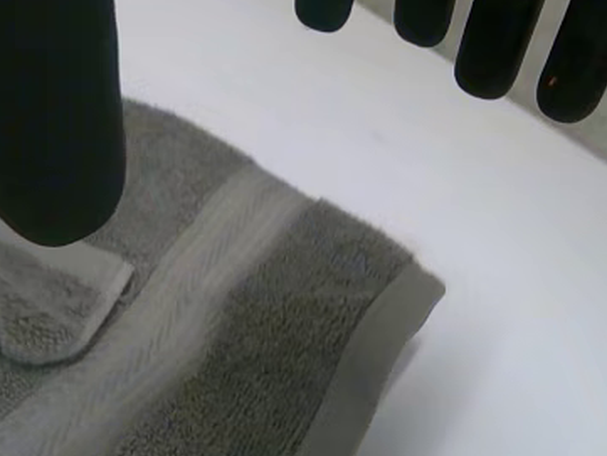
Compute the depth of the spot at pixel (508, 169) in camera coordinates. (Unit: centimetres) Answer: About 56.0 cm from the camera.
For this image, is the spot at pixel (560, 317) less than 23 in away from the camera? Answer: yes
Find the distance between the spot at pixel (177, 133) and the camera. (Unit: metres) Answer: 0.294 m from the camera.
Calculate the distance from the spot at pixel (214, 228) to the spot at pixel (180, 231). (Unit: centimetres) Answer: It's about 1.4 cm.
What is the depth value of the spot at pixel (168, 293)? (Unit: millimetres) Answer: Looks like 260 mm.
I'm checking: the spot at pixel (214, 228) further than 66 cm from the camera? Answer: no
